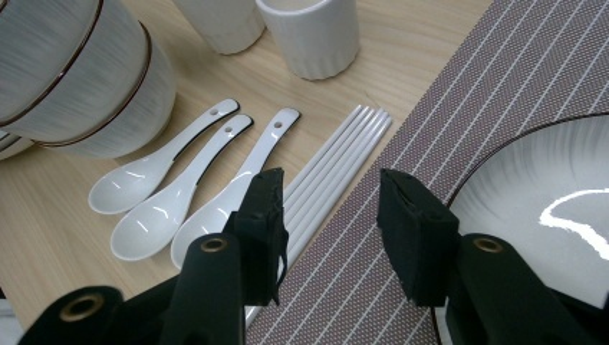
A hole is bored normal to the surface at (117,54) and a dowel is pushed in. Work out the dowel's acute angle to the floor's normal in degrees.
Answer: 85
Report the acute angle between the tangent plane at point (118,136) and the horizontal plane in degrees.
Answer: 80
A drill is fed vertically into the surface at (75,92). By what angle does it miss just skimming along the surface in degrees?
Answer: 6
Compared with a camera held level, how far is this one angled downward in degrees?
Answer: 64
